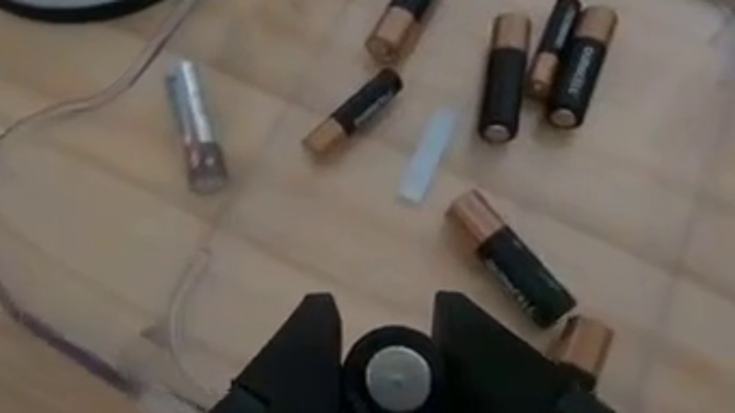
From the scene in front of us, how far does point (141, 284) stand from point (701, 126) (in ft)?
0.674

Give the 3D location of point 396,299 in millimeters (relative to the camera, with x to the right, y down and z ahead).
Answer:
(9, 30, 232)

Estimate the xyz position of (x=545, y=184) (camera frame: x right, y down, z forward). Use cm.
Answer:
(6.1, -0.8, 25.1)

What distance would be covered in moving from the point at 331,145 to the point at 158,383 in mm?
99

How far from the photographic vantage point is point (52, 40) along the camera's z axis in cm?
26.8

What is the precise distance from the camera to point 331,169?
25.0 centimetres

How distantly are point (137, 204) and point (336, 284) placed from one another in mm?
76

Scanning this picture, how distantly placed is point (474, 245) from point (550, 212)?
3.2 cm

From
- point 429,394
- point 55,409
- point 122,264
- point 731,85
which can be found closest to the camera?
point 429,394

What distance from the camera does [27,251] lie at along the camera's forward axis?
0.232 meters

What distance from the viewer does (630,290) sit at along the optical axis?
23.7 centimetres

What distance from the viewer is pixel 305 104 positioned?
261 millimetres

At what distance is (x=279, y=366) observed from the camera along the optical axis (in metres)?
0.077

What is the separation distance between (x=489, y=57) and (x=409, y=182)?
59 millimetres

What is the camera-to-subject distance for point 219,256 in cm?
23.5

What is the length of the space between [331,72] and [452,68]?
0.150ft

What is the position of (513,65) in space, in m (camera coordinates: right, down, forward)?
(0.052, -0.051, 0.260)

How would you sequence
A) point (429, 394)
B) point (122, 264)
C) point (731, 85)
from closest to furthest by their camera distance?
point (429, 394) → point (122, 264) → point (731, 85)

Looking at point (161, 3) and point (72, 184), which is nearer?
point (72, 184)

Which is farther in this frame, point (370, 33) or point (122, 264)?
point (370, 33)

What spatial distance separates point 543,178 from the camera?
0.827 feet

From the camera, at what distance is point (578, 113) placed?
9.95 inches

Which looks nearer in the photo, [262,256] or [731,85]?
[262,256]
